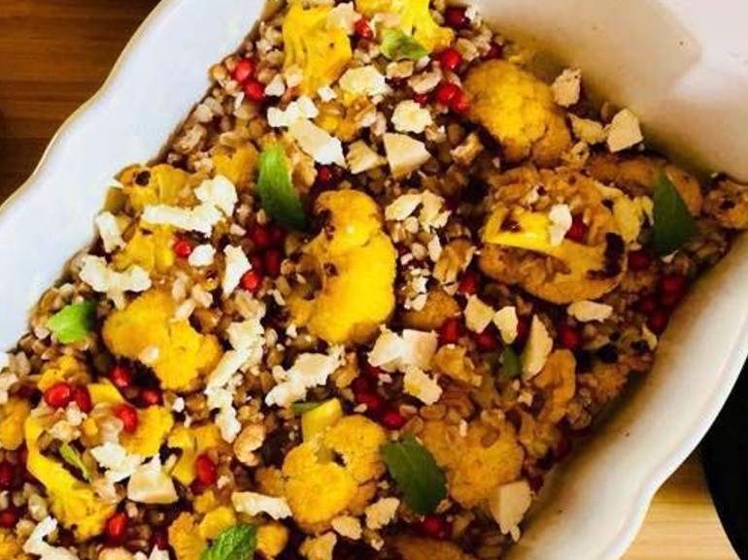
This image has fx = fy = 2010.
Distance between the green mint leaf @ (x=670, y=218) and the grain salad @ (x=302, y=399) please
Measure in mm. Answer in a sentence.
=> In the real scene, the green mint leaf @ (x=670, y=218) and the grain salad @ (x=302, y=399) are separated by 129 mm, point to point.
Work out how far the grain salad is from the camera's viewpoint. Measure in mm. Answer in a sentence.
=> The camera depth at the grain salad is 642 mm.
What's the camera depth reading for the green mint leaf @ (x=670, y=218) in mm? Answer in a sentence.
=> The camera is separated from the green mint leaf @ (x=670, y=218) by 625 mm.
